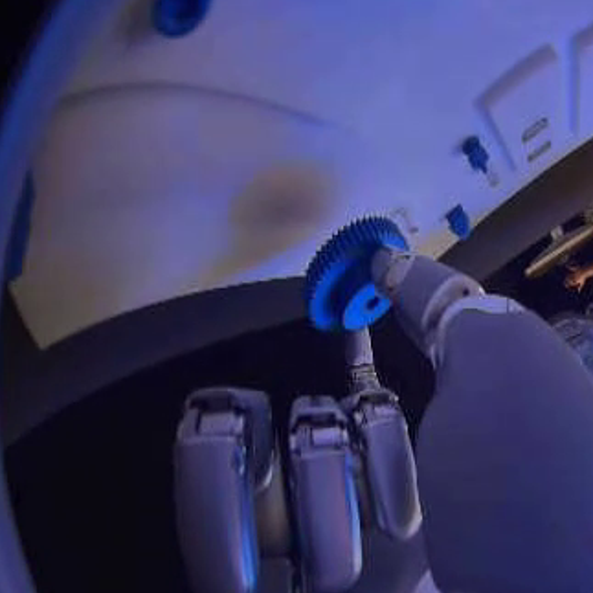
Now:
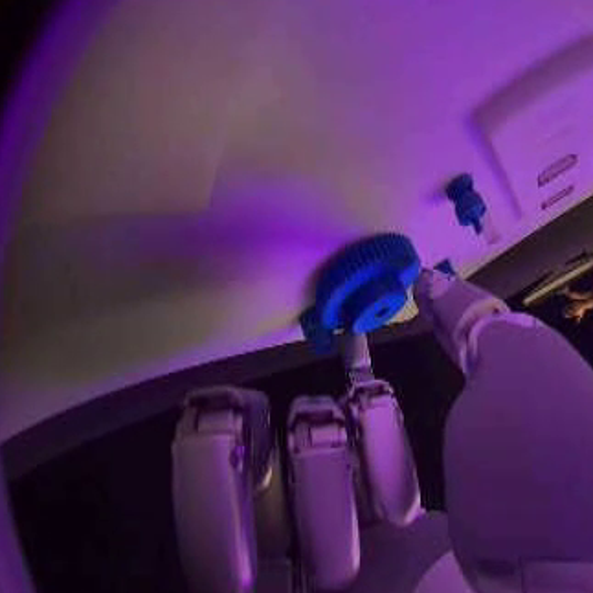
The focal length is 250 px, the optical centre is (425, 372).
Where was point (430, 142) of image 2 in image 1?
[456, 116]
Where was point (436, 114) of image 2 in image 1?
[460, 101]
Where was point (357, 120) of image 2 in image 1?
[422, 103]
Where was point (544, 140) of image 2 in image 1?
[523, 111]
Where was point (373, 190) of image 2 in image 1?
[422, 144]
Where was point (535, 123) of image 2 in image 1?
[515, 102]
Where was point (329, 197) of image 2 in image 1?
[399, 146]
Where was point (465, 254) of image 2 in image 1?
[474, 201]
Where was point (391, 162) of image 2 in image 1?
[434, 127]
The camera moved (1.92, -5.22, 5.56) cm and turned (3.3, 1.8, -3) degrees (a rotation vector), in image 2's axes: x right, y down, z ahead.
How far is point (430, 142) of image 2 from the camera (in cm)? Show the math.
Same point in image 1: (456, 116)
Lens distortion: too large to triangulate
Depth by eye ≈ 7.2 cm
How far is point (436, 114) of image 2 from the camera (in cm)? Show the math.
Same point in image 1: (460, 101)
Lens distortion: too large to triangulate
Depth by eye ≈ 6.1 cm
